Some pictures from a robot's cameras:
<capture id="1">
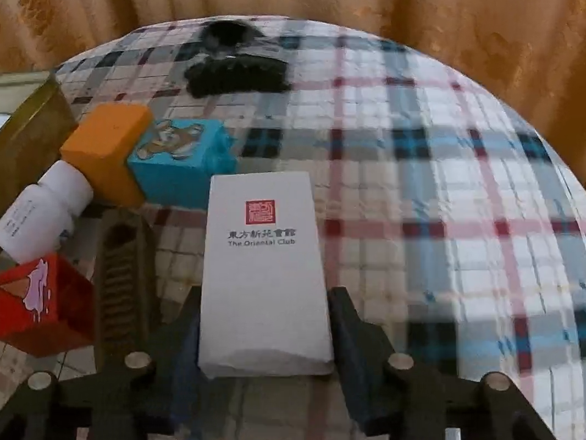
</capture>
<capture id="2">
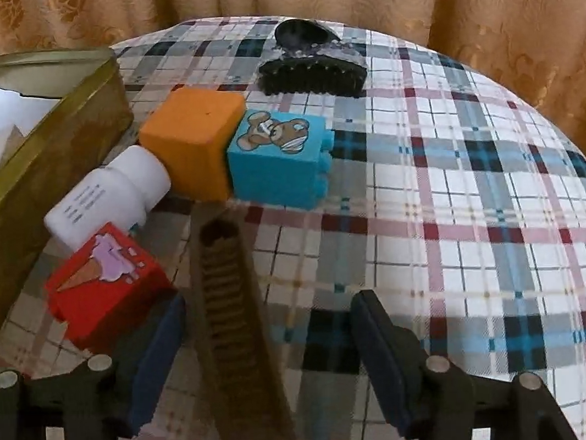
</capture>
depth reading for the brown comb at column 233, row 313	11.4 cm
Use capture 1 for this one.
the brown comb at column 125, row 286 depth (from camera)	12.6 cm
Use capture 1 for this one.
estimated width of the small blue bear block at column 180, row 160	5.1 cm
